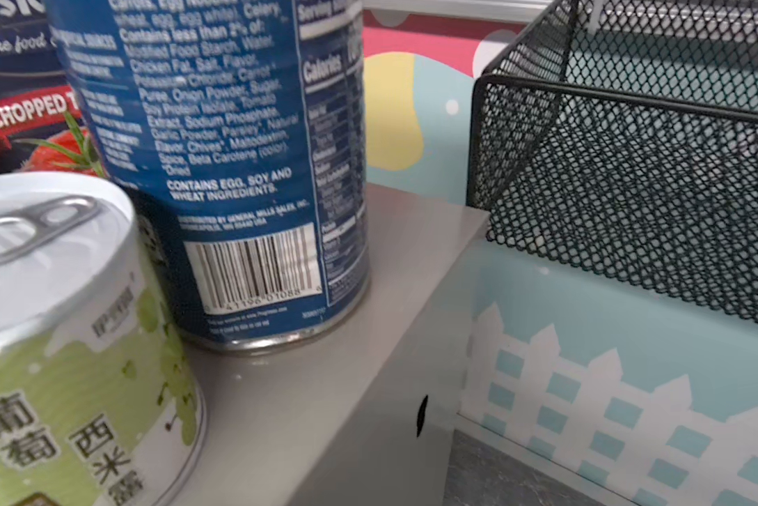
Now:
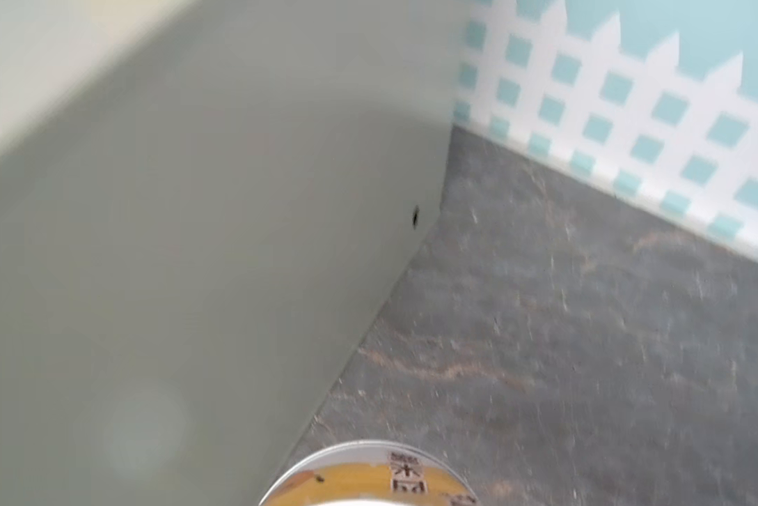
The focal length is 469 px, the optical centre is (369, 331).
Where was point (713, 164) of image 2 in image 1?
[753, 501]
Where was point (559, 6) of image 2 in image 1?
[550, 333]
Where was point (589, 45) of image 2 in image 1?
[587, 370]
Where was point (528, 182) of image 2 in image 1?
out of view
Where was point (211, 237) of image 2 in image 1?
out of view
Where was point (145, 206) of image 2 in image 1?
out of view
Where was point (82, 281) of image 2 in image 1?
out of view
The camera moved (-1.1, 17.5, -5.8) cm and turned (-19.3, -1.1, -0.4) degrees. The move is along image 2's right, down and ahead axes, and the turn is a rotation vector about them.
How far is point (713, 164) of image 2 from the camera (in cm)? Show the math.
Same point in image 1: (753, 501)
Lens distortion: small, but non-square pixels can throw off triangulation
Depth ≈ 52.2 cm
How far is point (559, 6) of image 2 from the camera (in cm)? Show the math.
Same point in image 1: (550, 333)
Lens distortion: small, but non-square pixels can throw off triangulation
Depth ≈ 50.5 cm
